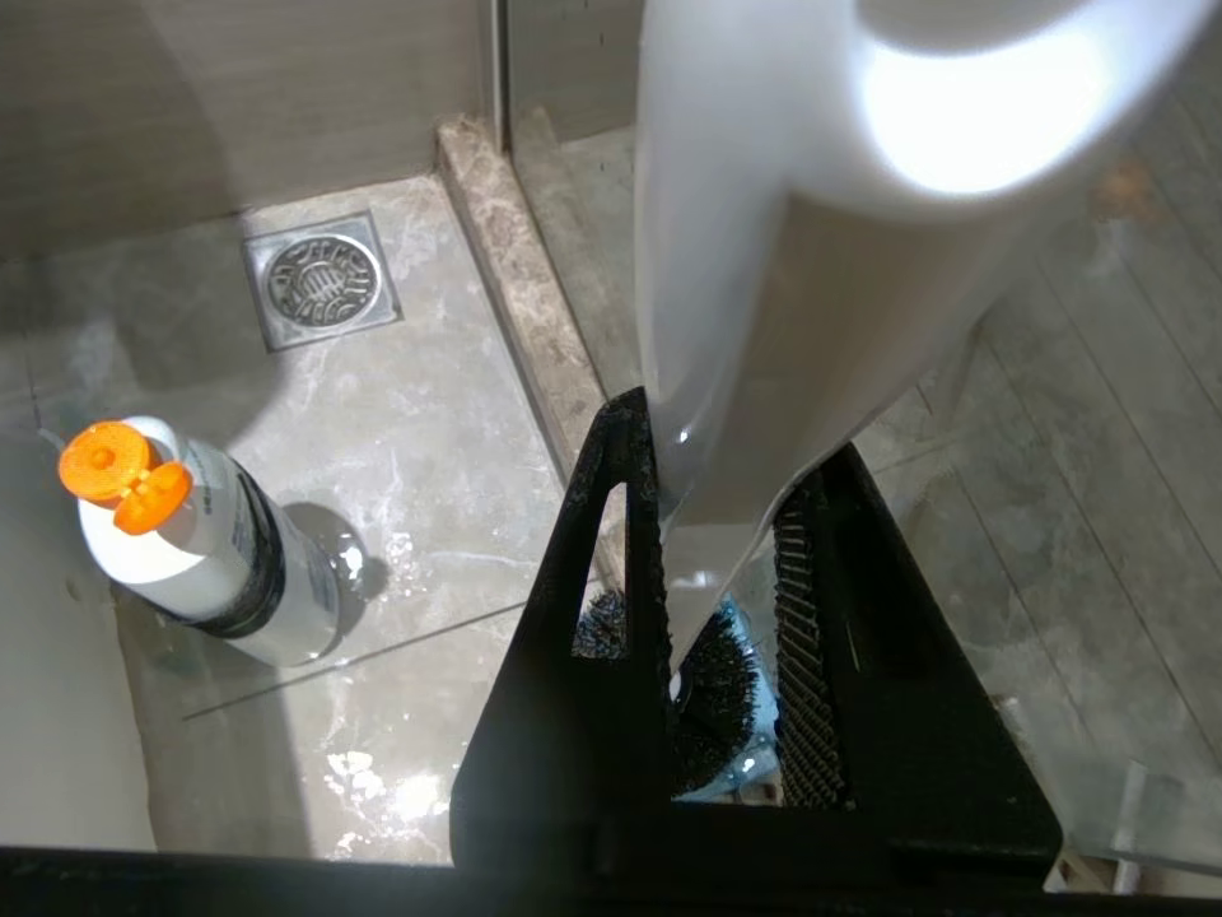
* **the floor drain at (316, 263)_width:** 0.097 m
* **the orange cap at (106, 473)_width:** 0.027 m
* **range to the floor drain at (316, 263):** 0.635 m
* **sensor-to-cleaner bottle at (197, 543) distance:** 0.329 m
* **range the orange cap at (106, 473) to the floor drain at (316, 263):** 0.377 m
